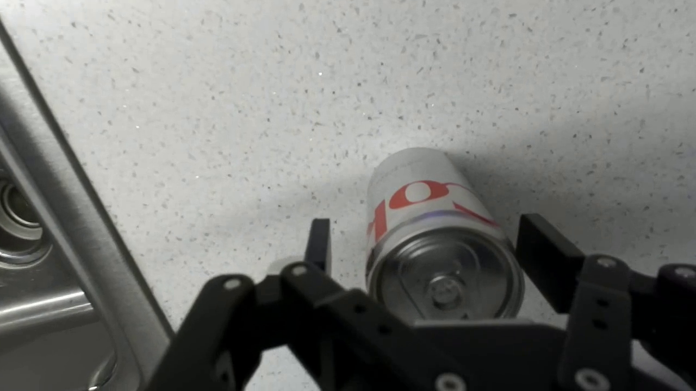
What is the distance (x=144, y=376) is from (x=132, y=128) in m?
0.187

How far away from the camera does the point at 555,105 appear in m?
0.213

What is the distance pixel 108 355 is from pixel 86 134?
7.63 inches

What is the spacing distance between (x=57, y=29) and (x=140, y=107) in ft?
0.183

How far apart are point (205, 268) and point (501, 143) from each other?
0.654 feet

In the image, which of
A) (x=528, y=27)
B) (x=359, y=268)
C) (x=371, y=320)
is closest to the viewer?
(x=371, y=320)

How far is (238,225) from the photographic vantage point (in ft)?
0.817

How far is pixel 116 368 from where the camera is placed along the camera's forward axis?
0.965ft

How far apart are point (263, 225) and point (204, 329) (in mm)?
156

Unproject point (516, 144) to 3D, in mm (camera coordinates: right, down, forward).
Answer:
(92, -29, 221)

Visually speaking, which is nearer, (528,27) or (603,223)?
(528,27)

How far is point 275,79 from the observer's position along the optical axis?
216 millimetres

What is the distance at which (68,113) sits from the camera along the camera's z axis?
230 mm

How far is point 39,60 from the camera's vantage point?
22.0 centimetres

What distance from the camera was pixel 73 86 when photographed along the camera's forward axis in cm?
22.4

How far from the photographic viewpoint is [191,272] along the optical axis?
0.264m

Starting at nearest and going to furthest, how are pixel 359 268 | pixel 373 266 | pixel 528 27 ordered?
pixel 373 266, pixel 528 27, pixel 359 268

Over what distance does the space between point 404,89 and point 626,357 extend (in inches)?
6.49

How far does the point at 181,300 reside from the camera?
272mm

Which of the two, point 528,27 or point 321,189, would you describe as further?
point 321,189

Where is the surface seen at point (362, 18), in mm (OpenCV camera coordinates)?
(6, -90, 203)

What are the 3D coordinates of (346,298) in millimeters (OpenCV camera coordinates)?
(-1, 25, 98)
